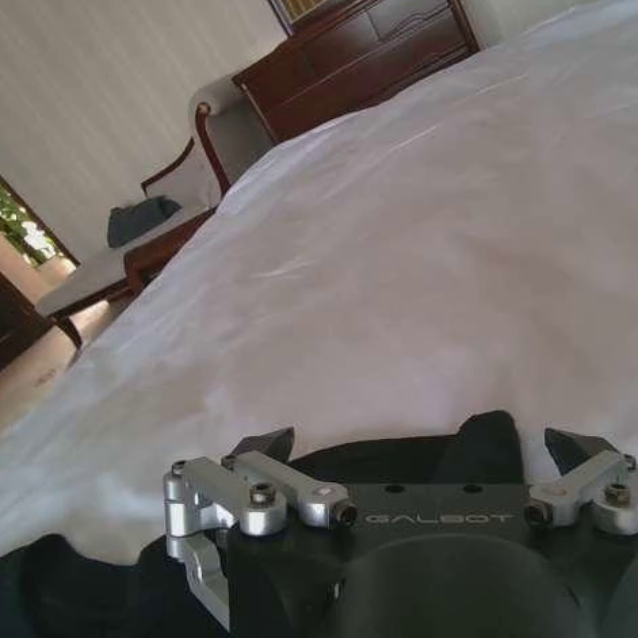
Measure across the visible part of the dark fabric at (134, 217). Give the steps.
Actual size: about 43.8 cm
Edges: (107, 232), (168, 199)
Apparent size = sqrt((168 - 107)^2 + (232 - 199)^2) = 69 px
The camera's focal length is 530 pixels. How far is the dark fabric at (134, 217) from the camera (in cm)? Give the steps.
Depth = focal length * actual size / apparent size = 530 * 43.8 / 69 = 336.4 cm
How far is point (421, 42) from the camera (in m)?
2.461
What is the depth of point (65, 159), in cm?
349.8
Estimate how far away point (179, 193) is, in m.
3.392
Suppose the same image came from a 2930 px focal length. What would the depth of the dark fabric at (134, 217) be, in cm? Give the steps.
Depth = focal length * actual size / apparent size = 2930 * 43.8 / 69 = 1859.9 cm
